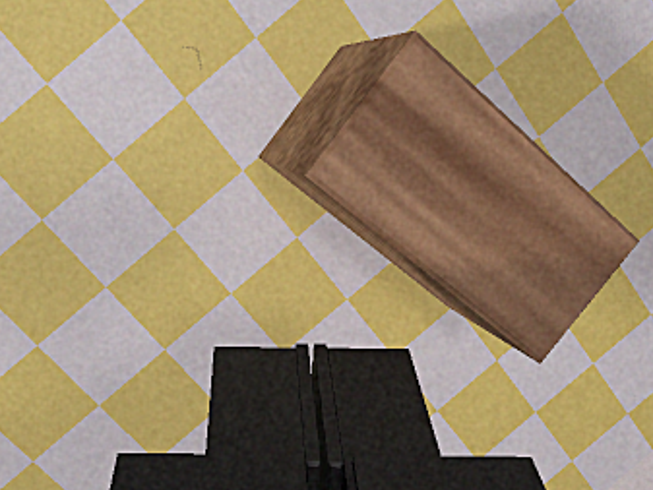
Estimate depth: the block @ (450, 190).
About 5.6 inches
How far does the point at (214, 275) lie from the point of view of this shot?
About 7.0 inches
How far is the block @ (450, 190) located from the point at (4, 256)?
About 4.0 inches
